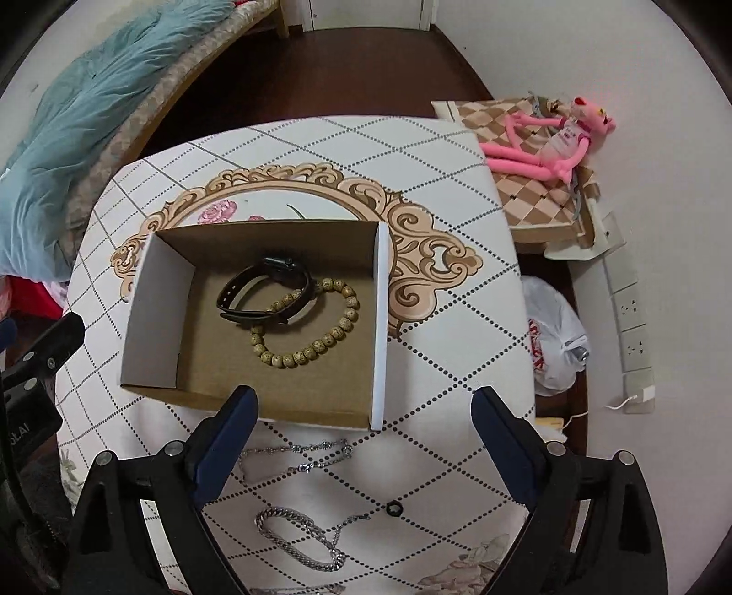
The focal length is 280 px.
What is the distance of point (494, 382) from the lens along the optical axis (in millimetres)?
203

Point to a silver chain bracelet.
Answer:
(298,538)

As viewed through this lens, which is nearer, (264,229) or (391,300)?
(264,229)

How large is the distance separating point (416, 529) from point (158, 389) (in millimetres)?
230

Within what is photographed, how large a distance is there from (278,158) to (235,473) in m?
0.311

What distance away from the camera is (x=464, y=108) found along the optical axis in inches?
23.03

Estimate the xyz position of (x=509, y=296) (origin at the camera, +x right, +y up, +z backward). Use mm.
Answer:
(127, 12, -222)

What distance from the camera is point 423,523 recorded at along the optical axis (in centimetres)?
17.2

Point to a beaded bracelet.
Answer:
(317, 345)

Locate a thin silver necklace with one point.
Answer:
(301, 457)

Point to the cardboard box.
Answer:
[151, 293]

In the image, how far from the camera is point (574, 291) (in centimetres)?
59.8

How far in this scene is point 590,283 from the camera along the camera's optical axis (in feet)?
1.736

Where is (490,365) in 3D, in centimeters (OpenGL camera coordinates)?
(10.1, -4.3, -20.7)

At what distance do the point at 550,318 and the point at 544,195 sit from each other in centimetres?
28.4

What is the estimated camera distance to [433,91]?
97.0 cm

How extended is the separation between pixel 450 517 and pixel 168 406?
257 millimetres

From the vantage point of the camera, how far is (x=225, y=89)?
1.010 meters

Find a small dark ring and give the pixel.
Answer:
[394,508]

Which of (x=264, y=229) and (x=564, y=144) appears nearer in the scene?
(x=264, y=229)

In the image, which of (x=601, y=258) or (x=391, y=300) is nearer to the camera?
(x=391, y=300)

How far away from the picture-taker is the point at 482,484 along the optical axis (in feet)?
0.590

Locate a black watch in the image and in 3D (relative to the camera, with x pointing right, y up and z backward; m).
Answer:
[268,293], at (-0.078, 0.015, -0.222)
